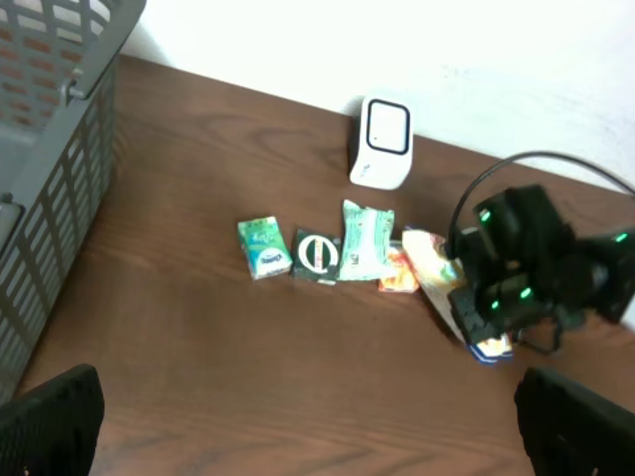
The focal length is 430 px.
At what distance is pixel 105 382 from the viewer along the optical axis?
0.445 m

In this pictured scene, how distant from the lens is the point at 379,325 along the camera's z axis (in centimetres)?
58.2

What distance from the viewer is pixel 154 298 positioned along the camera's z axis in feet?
1.652

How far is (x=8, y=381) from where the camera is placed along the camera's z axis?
0.354m

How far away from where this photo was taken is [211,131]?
0.646m

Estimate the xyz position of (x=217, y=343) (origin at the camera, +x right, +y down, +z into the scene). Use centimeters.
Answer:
(-11.8, 12.4, 50.3)

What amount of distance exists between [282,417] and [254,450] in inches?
1.81

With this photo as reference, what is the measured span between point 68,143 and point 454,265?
46.7cm

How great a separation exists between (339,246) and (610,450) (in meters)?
0.530

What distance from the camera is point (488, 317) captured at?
48.2 centimetres

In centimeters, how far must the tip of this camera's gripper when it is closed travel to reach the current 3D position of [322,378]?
44.9

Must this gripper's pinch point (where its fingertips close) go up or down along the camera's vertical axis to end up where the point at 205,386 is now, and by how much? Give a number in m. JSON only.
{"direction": "down", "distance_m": 0.133}

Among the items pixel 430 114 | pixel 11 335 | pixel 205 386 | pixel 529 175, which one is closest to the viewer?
pixel 11 335

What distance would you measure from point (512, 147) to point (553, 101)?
0.369 ft

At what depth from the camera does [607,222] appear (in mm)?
854

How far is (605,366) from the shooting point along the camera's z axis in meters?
0.673

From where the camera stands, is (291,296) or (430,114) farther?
(430,114)

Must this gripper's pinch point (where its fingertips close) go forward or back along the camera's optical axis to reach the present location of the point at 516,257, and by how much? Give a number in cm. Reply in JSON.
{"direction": "forward", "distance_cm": 32.4}

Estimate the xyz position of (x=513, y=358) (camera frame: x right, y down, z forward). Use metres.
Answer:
(0.284, 0.175, 0.627)

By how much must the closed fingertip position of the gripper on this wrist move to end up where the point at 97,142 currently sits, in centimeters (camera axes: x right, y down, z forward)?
(-20.1, -12.3, 29.6)

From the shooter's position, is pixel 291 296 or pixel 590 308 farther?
pixel 291 296

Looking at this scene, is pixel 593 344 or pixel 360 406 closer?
pixel 360 406

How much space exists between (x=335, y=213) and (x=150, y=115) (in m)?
0.309

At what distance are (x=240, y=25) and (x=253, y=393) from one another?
507 millimetres

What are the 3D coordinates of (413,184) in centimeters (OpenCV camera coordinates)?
(16.1, -9.0, 73.0)

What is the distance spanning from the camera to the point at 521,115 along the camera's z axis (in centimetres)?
75.0

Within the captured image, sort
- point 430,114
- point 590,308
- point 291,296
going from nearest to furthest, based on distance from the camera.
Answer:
1. point 590,308
2. point 291,296
3. point 430,114
